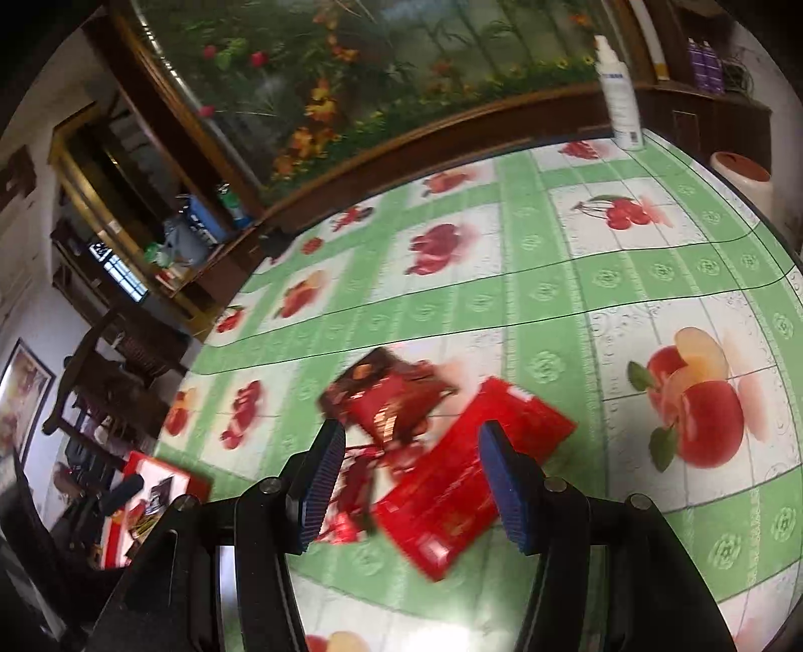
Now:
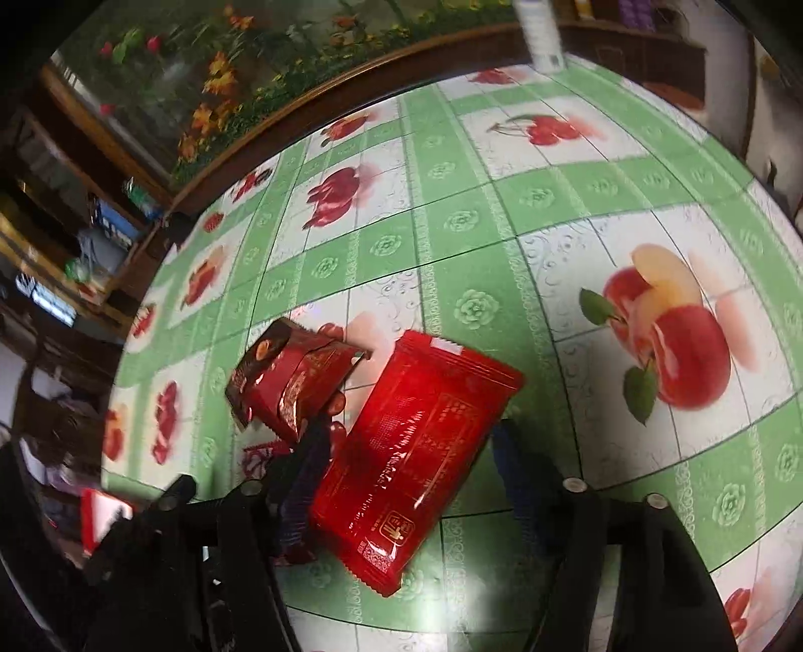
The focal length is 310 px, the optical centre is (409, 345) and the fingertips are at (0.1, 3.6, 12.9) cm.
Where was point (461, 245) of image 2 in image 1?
[541, 312]
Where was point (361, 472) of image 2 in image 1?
[435, 482]
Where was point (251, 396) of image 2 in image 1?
[348, 407]
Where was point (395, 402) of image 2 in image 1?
[472, 430]
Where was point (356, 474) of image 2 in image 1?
[429, 482]
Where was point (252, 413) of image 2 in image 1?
[346, 420]
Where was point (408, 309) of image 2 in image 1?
[493, 360]
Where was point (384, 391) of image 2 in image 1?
[465, 421]
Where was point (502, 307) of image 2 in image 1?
[567, 368]
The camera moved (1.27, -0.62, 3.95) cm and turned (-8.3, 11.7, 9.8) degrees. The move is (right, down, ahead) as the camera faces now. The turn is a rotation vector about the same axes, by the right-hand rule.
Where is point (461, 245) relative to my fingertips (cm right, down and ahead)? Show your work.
Same point in image 1: (541, 312)
Lens distortion: small
With the camera's turn undone = (541, 312) rotated by (8.3, -11.7, -9.8) degrees = (463, 253)
Shift in y = 253 − 245 = 8 px, too small to triangulate
Depth by eye ≈ 17.3 cm
Right of the camera ≈ 3.0 cm
Down from the camera ≈ -5.9 cm
Offset = (right, down, depth) − fingertips = (3.0, -5.9, 17.3) − (0.1, 3.6, 12.9) = (2.9, -9.5, 4.4) cm
If I closed now, would that point be between the fingertips? no
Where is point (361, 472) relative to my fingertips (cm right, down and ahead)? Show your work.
Same point in image 1: (435, 482)
Lens distortion: small
With the camera's turn undone = (435, 482) rotated by (8.3, -11.7, -9.8) degrees = (390, 430)
Shift in y = 430 − 472 = -42 px
Pixels from centre = 430 − 345 = 85 px
Depth = (focal length × move down − pixels from centre × move ahead) ÷ shift = (310 × (-0.62) − 85 × 3.95) ÷ (-42) = (-192.2 − 335.75) ÷ (-42) = -527.95 ÷ (-42) = 12.6 cm
Right of the camera ≈ -2.1 cm
Down from the camera ≈ 5.5 cm
Offset = (right, down, depth) − fingertips = (-2.1, 5.5, 12.6) − (0.1, 3.6, 12.9) = (-2.2, 1.9, -0.3) cm
If I closed now, would that point be between the fingertips? maybe
